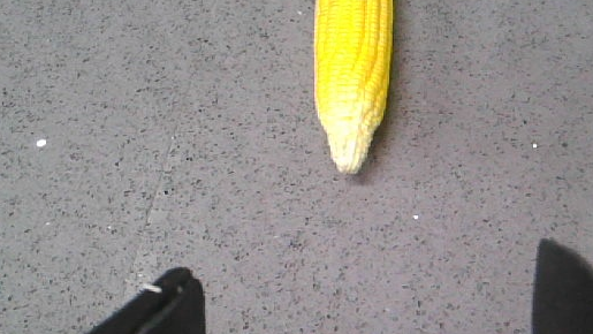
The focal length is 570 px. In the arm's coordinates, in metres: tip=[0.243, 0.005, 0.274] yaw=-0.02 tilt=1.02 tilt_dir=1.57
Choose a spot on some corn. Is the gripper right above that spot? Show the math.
Corn: at (354, 24)
Going straight down, the gripper lands: below the image
Error right in the image ~ -0.012 m
Error up in the image ~ 0.220 m
Image right, in the arm's axes = (cos(yaw), sin(yaw)) = (cos(-0.02), sin(-0.02)) = (1.000, -0.020)
Image up, in the arm's axes = (-sin(yaw), cos(yaw)) = (0.020, 1.000)
Move = error right * image right + error up * image up = -0.012 * (1.000, -0.020) + 0.220 * (0.020, 1.000) = (-0.008, 0.220) m
Goal = tip + move = (0.243, 0.005) + (-0.008, 0.220) = (0.235, 0.225) m
Distance to move = sqrt((-0.008)**2 + 0.220**2) = 0.220 m
Lined up (within 0.02 m)? 0.220 >= 0.02, so no
